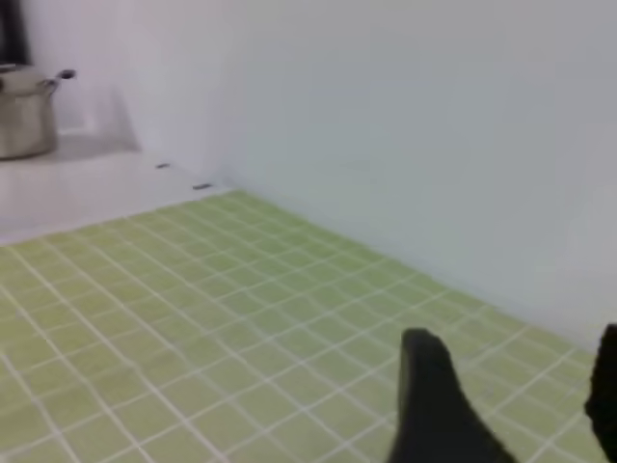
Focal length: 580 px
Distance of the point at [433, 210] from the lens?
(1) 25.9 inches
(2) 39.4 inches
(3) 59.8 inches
(1)
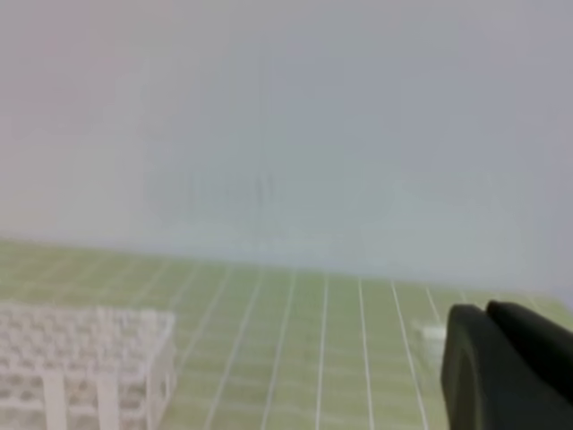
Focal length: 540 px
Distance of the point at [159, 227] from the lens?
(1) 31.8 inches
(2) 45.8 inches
(1)
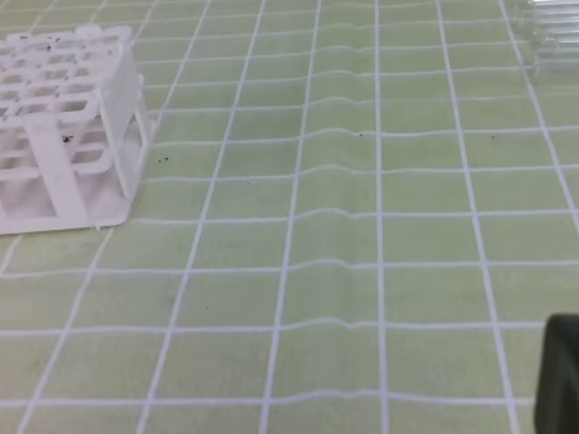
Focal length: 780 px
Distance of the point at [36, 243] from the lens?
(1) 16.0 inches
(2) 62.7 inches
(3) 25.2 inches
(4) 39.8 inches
(1)
